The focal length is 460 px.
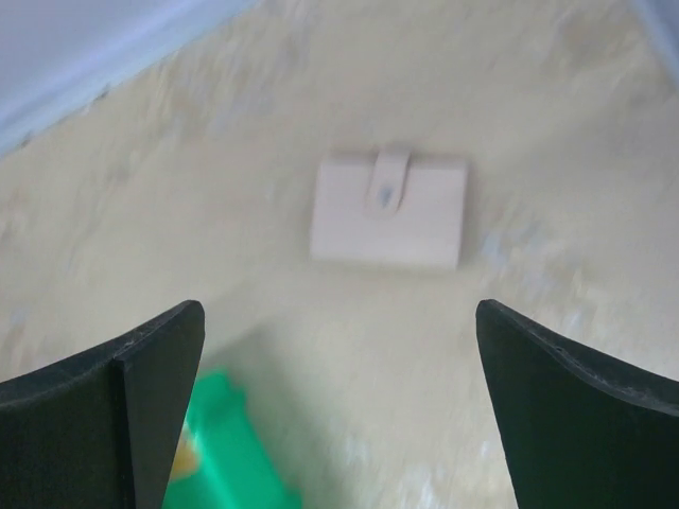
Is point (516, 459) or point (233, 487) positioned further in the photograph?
point (233, 487)

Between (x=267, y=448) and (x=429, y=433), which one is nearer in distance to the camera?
(x=429, y=433)

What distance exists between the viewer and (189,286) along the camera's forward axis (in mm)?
371

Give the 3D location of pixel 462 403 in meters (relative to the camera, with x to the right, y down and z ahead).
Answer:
(0.087, 0.106, 0.324)

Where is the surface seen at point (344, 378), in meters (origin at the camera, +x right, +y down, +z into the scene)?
(0.004, 0.092, 0.342)

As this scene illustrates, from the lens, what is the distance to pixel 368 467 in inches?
13.22

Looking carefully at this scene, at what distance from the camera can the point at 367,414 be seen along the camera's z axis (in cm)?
33.7

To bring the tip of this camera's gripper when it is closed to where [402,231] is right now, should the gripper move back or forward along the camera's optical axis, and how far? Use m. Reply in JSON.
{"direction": "forward", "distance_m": 0.185}

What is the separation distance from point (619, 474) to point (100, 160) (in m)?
0.422

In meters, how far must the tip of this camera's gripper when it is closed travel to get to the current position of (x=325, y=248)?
0.200

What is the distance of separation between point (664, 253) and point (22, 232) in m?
0.507

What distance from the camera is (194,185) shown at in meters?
0.374

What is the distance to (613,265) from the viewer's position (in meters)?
0.307

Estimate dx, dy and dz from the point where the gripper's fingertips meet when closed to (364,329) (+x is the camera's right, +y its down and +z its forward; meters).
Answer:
(0.019, 0.038, 0.191)

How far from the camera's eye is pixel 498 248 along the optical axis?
1.060 ft

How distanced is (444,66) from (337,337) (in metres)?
0.214

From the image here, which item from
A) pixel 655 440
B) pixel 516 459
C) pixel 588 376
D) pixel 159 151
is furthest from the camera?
pixel 159 151

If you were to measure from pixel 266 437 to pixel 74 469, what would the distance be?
0.963 feet

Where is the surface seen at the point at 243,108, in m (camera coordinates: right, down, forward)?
(-0.076, -0.116, 0.368)

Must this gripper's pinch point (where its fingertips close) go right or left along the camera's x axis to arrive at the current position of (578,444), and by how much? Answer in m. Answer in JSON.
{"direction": "right", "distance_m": 0.045}

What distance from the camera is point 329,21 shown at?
0.356 meters

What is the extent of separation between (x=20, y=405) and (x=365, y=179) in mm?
296

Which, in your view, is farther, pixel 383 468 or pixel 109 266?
pixel 109 266

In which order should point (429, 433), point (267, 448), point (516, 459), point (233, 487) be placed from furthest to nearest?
1. point (267, 448)
2. point (429, 433)
3. point (233, 487)
4. point (516, 459)

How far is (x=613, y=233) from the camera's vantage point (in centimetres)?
30.8

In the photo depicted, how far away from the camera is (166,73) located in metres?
0.384

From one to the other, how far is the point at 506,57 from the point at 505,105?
1.36 inches
